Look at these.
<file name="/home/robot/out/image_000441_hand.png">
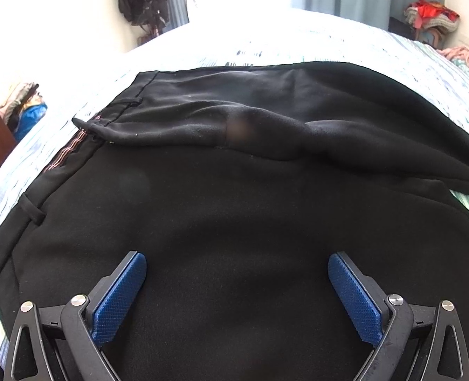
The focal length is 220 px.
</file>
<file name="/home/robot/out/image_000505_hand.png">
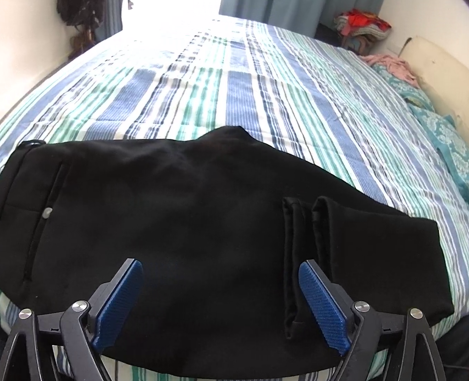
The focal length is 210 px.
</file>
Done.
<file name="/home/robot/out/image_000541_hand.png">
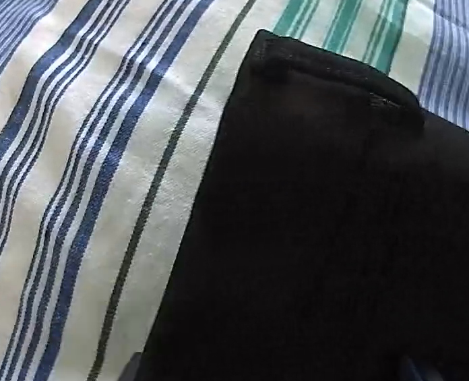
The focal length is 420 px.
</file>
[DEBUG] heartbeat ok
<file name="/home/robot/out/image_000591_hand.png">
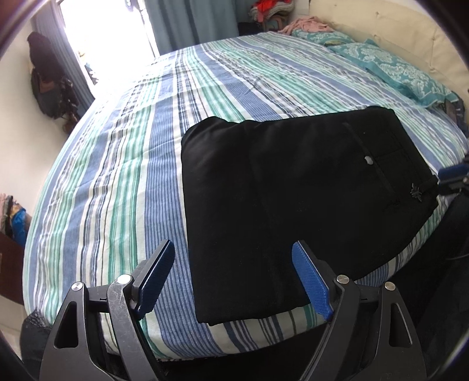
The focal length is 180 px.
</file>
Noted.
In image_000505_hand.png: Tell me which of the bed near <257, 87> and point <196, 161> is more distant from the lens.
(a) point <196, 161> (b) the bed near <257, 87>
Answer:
(b) the bed near <257, 87>
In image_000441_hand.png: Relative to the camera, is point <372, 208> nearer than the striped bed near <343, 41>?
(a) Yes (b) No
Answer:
(a) Yes
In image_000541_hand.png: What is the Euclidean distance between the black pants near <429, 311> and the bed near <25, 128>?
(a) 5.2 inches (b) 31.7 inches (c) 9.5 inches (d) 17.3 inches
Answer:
(a) 5.2 inches
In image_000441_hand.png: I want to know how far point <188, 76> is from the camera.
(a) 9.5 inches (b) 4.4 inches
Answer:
(a) 9.5 inches
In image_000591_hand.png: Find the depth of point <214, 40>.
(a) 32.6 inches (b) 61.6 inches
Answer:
(b) 61.6 inches
